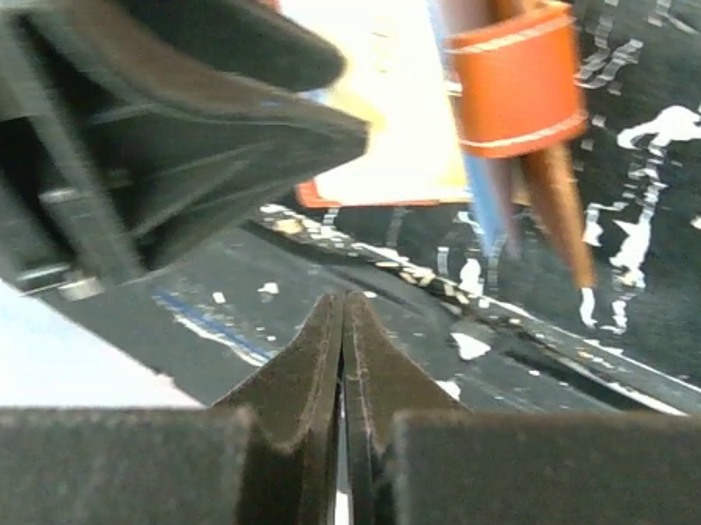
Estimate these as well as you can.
the camera and the spot at pixel (387, 148) more than 10 cm apart? Reply YES or NO.
YES
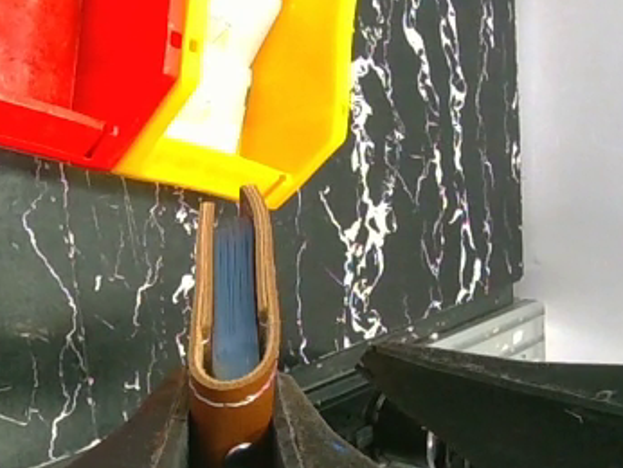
the camera and the spot at pixel (15, 261) more than 20 cm apart? Reply YES or NO.
YES
